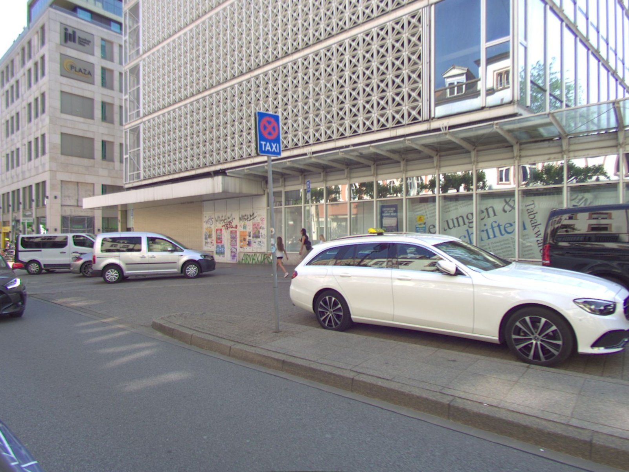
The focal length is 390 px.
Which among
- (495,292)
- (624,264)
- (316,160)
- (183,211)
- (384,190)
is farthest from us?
(183,211)

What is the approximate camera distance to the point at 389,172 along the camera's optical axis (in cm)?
1552

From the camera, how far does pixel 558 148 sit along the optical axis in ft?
38.9

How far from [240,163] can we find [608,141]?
14.9 metres

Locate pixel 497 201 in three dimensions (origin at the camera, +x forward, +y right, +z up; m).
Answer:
(13.56, 6.27, 1.14)

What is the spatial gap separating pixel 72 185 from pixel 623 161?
46.7 m

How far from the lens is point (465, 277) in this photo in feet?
16.1

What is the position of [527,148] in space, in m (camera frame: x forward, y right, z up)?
(12.36, 6.66, 2.67)

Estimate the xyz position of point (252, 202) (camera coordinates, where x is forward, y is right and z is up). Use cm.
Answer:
(2069, -329, 171)

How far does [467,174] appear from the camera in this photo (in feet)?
44.8

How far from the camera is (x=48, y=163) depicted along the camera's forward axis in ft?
131

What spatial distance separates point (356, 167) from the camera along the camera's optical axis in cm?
1653

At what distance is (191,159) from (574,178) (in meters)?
18.6

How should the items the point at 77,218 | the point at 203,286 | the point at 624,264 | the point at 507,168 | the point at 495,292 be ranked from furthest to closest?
the point at 77,218 > the point at 507,168 > the point at 203,286 > the point at 624,264 > the point at 495,292

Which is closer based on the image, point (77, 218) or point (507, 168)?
point (507, 168)

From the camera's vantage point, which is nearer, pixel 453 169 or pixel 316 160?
pixel 453 169

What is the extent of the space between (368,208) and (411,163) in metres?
3.20

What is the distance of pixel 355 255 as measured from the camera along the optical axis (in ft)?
20.3

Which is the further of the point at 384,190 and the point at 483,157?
the point at 384,190

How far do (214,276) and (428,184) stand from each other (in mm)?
9077

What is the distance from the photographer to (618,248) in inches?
256

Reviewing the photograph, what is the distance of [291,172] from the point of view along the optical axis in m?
17.8

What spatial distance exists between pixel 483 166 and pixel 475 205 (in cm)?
129
